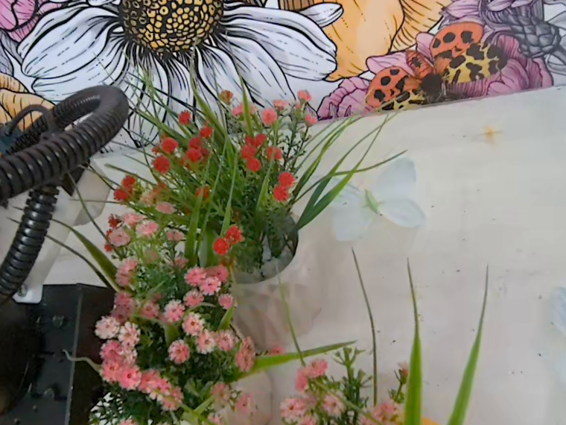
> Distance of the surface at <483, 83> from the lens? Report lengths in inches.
Approximately 21.5 inches.
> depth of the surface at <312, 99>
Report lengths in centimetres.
Approximately 55.9 centimetres.
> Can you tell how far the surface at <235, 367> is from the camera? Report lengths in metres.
Approximately 0.266 metres.
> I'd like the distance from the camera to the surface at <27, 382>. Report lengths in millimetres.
Approximately 246 millimetres.
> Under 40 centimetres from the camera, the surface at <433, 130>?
Nope.
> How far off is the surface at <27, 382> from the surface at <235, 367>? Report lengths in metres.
Approximately 0.098 metres.
